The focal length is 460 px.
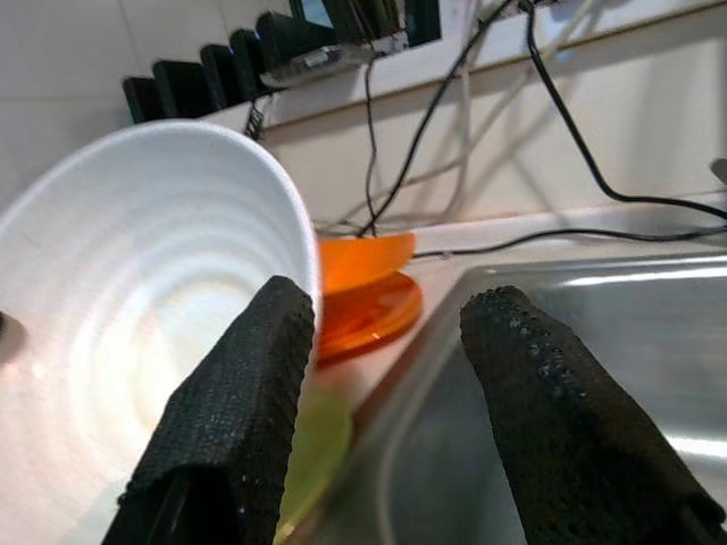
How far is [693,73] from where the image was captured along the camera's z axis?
16.29 inches

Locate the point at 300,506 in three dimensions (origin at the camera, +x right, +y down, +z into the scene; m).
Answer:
(-0.027, 0.105, 0.195)

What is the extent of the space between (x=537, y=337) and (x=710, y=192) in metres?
0.48

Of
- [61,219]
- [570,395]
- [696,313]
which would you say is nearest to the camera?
[570,395]

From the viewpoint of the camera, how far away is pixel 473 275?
475 mm

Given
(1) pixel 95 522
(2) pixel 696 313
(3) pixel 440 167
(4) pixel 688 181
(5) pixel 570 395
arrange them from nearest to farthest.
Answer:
(5) pixel 570 395, (1) pixel 95 522, (2) pixel 696 313, (4) pixel 688 181, (3) pixel 440 167

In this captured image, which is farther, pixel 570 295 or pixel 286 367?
pixel 570 295

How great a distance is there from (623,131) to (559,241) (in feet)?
0.41

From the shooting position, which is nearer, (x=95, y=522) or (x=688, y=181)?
(x=95, y=522)

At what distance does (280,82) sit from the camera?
0.55 metres

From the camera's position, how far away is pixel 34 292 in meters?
0.18

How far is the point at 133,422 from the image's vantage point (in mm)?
175

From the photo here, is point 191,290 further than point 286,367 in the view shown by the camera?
Yes

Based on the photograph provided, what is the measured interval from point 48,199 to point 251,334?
0.16m

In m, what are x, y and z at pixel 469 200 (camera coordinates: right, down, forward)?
(0.129, -0.078, 0.549)

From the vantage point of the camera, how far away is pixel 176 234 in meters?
0.20

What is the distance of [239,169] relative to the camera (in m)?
0.17

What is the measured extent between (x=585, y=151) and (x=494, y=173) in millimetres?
135

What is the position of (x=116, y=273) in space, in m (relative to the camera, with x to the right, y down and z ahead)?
(-0.106, 0.004, 0.196)

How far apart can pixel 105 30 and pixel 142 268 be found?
0.87 metres

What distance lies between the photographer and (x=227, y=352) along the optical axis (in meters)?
0.07

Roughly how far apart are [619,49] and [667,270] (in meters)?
0.21

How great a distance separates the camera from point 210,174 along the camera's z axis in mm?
179
